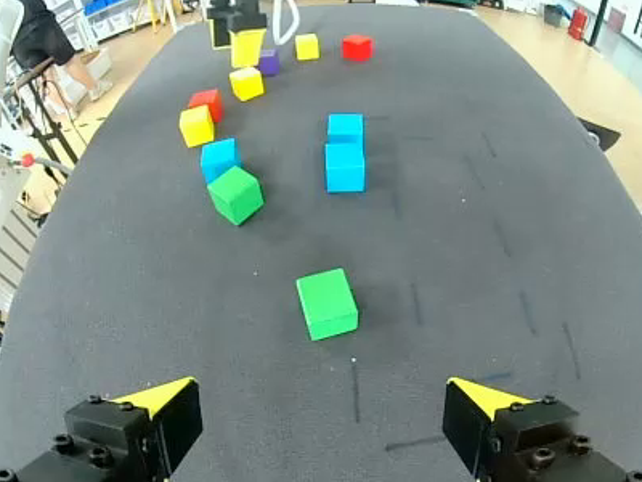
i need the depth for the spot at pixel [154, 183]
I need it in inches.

12.2 in

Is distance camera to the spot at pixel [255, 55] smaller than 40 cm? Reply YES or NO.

YES

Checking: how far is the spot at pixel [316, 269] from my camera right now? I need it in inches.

9.5 in

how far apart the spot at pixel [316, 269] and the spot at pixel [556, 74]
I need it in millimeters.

2991 mm

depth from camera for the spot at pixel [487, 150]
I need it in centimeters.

30.9 cm

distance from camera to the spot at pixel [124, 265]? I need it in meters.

0.255 m

